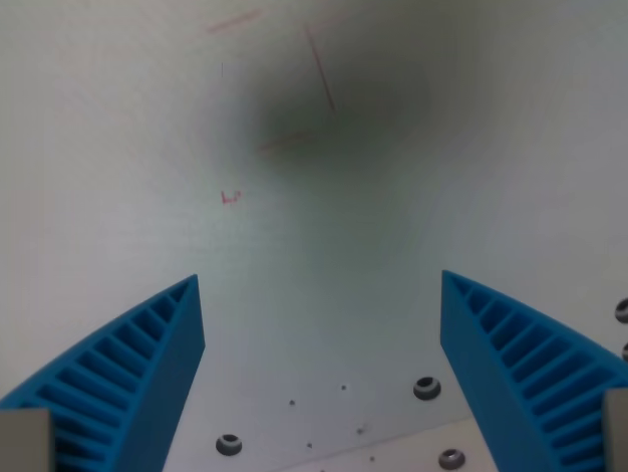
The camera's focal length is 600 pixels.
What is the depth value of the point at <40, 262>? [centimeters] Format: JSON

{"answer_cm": 36.2}

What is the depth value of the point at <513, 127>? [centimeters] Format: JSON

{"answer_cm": 33.2}

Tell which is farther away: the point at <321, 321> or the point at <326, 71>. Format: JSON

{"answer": "point at <321, 321>"}

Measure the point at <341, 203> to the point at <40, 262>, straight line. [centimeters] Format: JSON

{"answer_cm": 18.2}

